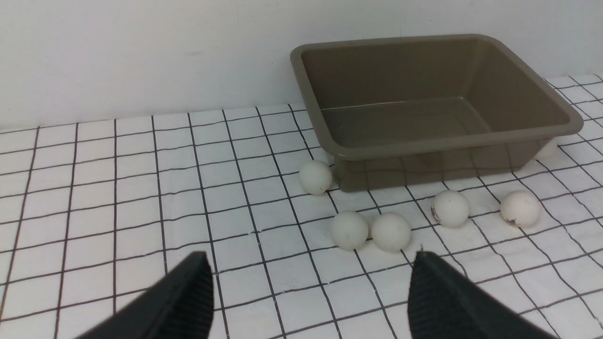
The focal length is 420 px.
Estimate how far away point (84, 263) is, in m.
0.425
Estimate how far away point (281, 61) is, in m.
0.593
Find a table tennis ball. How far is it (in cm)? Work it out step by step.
Location: (451, 204)
Endpoints: (450, 190), (450, 227)
Apparent size = 227 - 190 = 37 px
True size ~ 4.0 cm
Depth = focal length * true size / apparent size = 420 * 4.0 / 37 = 45.4 cm
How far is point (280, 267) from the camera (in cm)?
43.2
